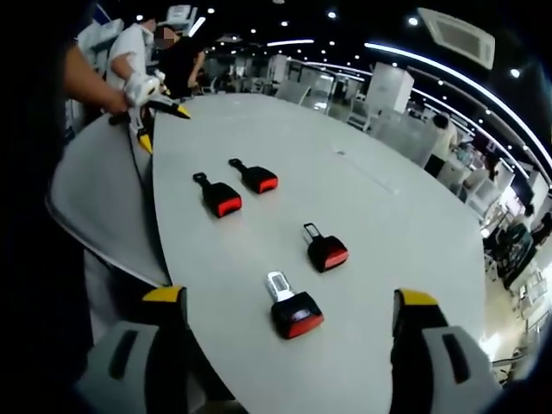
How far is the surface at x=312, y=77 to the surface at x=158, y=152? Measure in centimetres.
I'd say 555.3 cm.
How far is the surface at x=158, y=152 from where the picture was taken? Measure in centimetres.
The surface at x=158, y=152 sits about 44.1 cm away.
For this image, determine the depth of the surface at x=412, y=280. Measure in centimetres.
It's roughly 25.5 cm from the lens.
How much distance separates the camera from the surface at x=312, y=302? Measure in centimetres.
Estimated at 19.0 cm.
